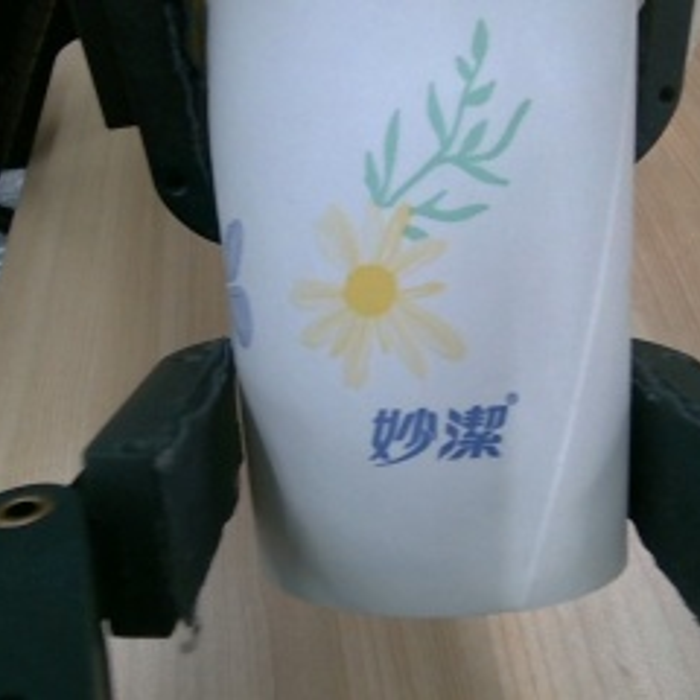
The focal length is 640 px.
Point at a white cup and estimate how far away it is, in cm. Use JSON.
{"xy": [424, 123], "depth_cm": 6.2}
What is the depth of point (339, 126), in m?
0.063
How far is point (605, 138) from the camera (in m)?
0.066
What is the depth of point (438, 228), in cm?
6.4
